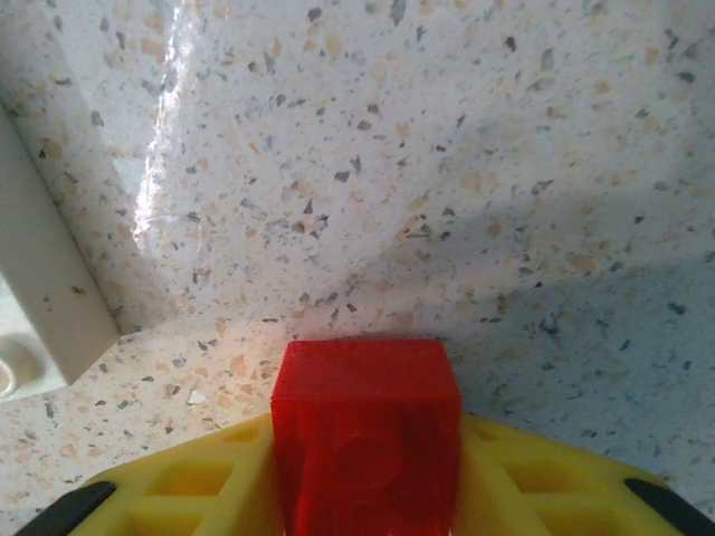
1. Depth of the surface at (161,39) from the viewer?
about 7.4 centimetres
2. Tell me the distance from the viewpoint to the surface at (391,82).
about 7.7 centimetres
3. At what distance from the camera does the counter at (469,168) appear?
about 8.2 centimetres
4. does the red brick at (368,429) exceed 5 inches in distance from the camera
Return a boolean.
false
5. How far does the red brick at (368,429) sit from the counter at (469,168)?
about 5.1 centimetres
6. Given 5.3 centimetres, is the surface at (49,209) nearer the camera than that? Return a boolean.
false
